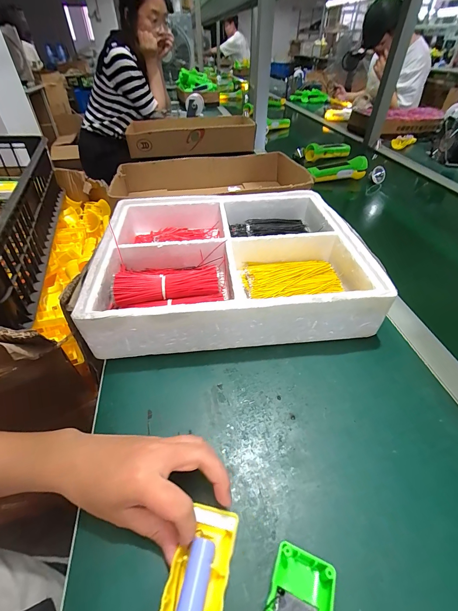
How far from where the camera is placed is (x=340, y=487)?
26.3 centimetres

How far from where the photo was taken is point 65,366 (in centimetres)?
46.0

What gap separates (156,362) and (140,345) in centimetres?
3.1

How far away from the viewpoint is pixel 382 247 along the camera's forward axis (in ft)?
3.680

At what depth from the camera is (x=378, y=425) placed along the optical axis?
0.304 m

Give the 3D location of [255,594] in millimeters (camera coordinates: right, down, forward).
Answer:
(20, 219, 215)

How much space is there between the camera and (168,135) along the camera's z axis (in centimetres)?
86.4

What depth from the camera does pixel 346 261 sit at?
0.415 metres

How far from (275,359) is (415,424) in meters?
0.163

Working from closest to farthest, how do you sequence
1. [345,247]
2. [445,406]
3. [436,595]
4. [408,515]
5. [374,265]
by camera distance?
1. [436,595]
2. [408,515]
3. [445,406]
4. [374,265]
5. [345,247]

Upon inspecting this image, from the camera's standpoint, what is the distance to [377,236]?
1135 millimetres

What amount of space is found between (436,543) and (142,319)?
33.6 centimetres

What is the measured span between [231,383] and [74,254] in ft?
1.386

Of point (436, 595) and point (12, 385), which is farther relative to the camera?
point (12, 385)

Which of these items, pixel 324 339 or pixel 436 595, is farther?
pixel 324 339

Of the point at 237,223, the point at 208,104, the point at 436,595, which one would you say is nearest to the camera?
the point at 436,595

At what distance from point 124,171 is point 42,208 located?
0.649ft

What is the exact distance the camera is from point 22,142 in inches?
26.90

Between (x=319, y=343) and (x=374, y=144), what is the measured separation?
943mm

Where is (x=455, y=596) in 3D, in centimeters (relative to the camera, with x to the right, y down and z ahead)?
(16.8, 21.7, 21.1)

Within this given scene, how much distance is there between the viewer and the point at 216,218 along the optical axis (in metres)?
0.540

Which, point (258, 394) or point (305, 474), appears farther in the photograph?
point (258, 394)

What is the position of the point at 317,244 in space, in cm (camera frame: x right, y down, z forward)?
(14.1, -9.7, 45.0)
